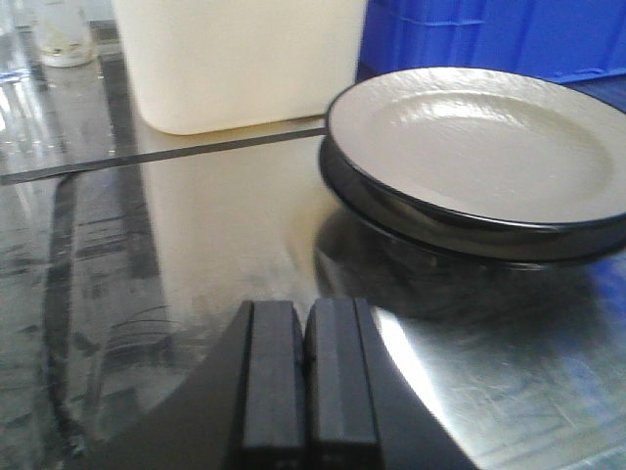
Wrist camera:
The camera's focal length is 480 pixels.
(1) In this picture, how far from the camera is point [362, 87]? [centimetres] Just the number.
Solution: 38.5
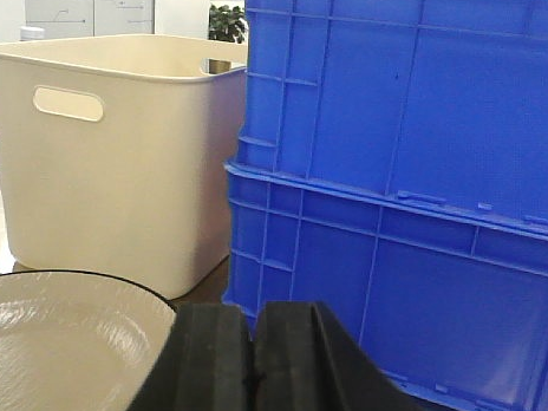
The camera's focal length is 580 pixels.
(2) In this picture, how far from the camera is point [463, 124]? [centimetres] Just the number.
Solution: 42.2
